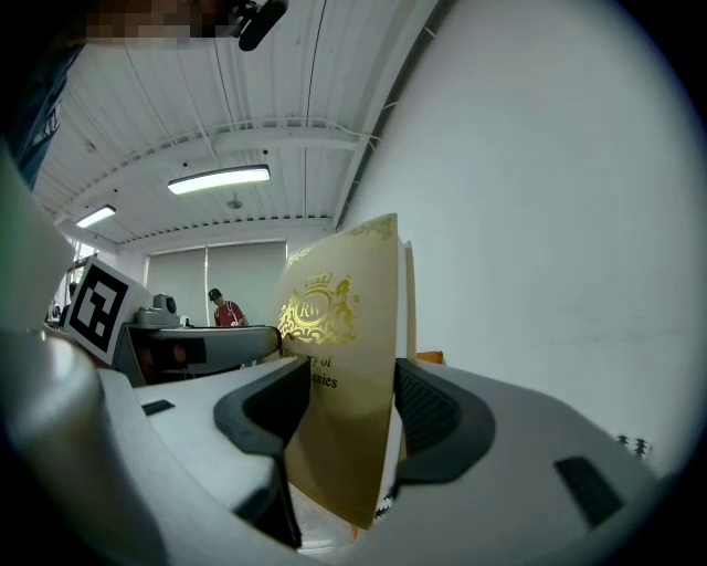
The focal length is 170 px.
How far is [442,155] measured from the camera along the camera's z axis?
702 millimetres

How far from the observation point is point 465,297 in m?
0.700

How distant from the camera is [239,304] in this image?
8.848 feet

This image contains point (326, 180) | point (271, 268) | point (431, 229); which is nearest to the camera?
point (431, 229)

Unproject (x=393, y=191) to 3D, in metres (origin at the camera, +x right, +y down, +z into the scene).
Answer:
(0.301, -0.726, 1.227)

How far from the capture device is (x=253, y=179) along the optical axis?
1348 millimetres

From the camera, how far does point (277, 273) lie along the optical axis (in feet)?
9.686

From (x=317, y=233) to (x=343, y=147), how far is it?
192.3 centimetres

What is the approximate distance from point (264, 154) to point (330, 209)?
1487 millimetres

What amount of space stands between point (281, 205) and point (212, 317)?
240.1 cm

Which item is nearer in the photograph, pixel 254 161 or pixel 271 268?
pixel 254 161

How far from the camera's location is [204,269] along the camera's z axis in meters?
2.579

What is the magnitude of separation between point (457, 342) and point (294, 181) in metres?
2.433

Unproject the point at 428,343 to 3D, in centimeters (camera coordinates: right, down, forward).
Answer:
(45.0, 38.1, 96.8)

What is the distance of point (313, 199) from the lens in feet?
7.914

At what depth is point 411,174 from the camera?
3.225 feet

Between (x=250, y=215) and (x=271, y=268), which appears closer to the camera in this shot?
(x=250, y=215)
